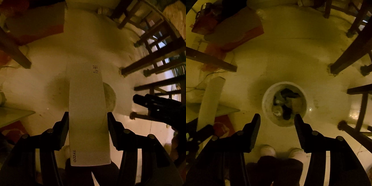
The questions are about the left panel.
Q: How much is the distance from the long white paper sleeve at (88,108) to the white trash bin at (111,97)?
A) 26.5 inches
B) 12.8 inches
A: B
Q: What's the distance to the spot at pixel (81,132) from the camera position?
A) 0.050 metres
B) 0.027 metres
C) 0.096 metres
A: C
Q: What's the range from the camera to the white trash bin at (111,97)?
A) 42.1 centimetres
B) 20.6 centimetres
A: A
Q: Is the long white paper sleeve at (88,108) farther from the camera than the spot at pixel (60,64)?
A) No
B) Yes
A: A
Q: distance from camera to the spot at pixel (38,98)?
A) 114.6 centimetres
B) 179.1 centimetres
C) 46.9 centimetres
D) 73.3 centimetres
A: C
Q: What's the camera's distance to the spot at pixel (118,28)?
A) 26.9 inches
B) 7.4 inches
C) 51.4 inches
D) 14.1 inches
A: A
